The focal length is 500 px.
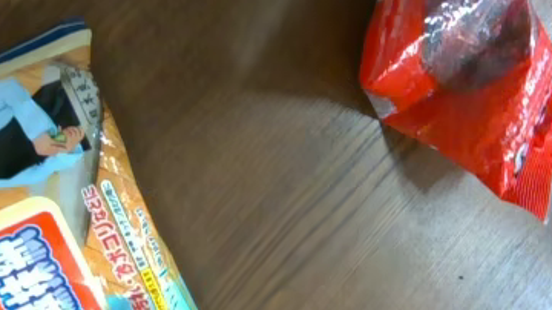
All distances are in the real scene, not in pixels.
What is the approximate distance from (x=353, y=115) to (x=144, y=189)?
125 millimetres

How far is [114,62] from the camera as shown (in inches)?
9.35

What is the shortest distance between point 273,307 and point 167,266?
0.080 m

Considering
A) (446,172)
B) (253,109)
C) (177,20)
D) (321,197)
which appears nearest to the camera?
(177,20)

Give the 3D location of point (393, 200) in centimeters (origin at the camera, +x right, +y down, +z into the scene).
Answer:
(6.9, 2.7, 30.9)

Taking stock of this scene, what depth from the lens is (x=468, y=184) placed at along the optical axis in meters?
0.330

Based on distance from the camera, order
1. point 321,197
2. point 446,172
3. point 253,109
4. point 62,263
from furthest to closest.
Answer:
1. point 446,172
2. point 321,197
3. point 253,109
4. point 62,263

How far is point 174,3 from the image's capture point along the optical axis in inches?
9.74

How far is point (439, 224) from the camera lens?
324mm

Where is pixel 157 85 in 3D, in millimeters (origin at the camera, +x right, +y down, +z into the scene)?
(-60, -35, 247)

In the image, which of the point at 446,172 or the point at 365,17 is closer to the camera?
the point at 365,17

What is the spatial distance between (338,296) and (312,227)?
0.046 meters

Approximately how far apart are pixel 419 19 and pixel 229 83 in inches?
3.98

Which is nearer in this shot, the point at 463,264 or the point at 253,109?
the point at 253,109

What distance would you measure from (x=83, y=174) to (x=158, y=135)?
56 mm

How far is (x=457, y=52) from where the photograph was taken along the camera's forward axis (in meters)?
0.279

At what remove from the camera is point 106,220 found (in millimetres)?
207

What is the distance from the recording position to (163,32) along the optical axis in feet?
0.808

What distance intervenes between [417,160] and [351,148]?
0.046m

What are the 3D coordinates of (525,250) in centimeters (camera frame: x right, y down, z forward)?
(16.4, 6.4, 35.4)

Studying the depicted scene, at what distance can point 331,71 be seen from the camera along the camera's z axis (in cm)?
28.6

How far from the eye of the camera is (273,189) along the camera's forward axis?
27.7cm
